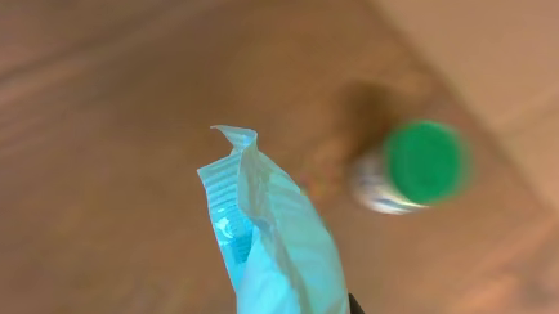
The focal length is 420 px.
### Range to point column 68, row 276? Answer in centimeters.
34.1 cm

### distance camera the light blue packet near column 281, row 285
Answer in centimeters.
7.3 cm

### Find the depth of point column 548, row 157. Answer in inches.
17.5 in

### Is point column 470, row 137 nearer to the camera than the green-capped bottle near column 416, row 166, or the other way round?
the green-capped bottle near column 416, row 166

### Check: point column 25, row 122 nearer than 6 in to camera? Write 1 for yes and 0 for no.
0

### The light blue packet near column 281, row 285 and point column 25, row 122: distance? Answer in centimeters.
37.2 cm

